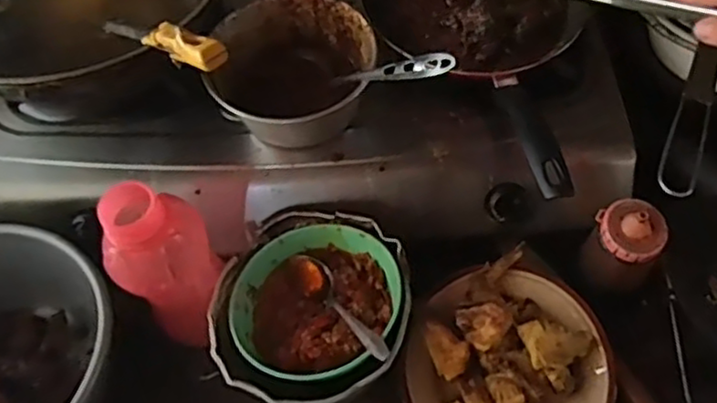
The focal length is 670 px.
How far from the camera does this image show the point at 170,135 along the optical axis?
0.737 metres

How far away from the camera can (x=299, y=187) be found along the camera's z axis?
2.331 feet

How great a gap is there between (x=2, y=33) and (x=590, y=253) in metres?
0.641

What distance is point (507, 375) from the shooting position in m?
0.639

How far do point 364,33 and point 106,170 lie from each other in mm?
299

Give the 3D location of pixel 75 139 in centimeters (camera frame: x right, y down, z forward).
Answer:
(-28.5, -6.9, 73.9)

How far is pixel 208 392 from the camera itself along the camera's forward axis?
699 millimetres

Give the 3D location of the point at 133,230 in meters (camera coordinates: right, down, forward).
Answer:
(-0.171, 0.019, 0.566)

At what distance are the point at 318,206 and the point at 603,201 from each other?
310 mm

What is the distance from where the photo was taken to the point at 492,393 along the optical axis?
2.141 ft

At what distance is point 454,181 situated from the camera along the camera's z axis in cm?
70.2

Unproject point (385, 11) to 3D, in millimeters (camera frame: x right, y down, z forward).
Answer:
(32, -215, 742)

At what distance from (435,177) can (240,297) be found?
8.75 inches

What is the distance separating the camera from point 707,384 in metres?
0.658

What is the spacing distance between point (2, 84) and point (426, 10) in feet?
1.360

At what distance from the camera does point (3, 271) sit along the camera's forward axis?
0.748 metres

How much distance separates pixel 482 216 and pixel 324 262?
0.173 m

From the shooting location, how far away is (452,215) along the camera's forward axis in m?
0.725
